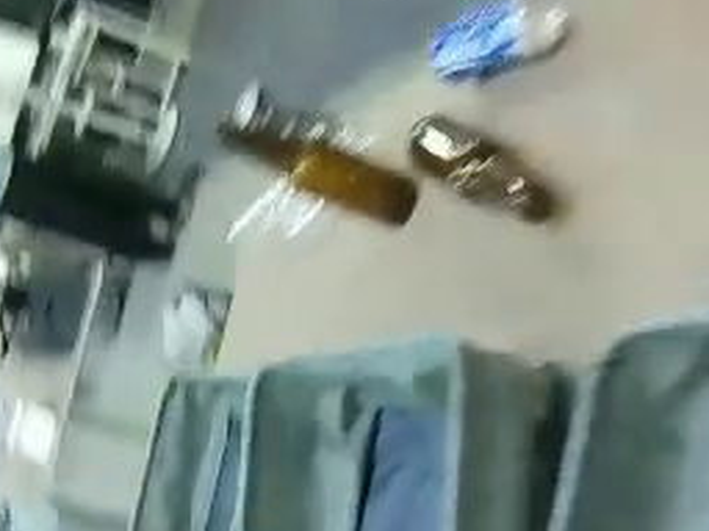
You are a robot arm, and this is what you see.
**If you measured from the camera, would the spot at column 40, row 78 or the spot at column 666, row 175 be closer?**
The spot at column 666, row 175.

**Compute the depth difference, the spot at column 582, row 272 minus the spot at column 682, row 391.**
0.152m.

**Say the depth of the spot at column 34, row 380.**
2.380m.

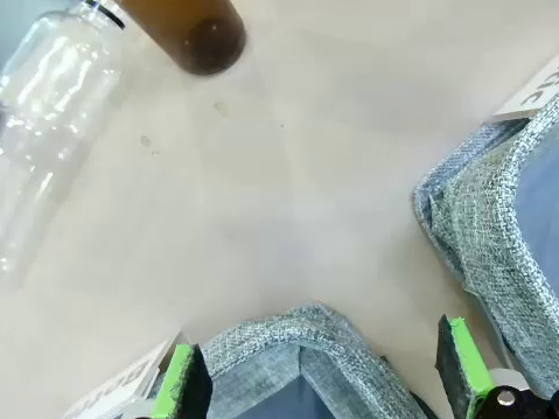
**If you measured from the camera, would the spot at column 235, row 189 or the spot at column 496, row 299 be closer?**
The spot at column 496, row 299.

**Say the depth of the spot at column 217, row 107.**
0.275m.

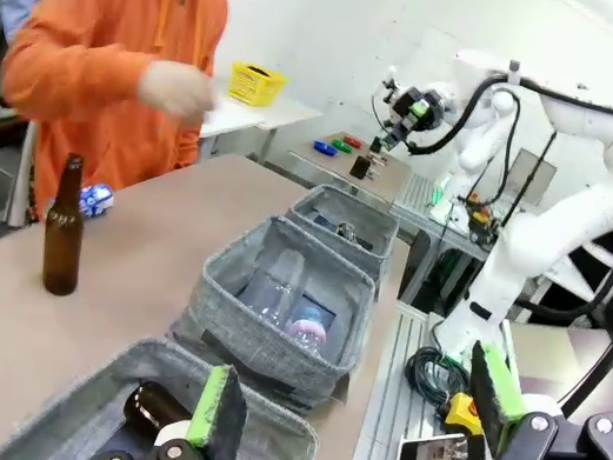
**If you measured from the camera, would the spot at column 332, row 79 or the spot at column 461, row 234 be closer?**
The spot at column 461, row 234.

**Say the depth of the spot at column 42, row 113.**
0.571m.

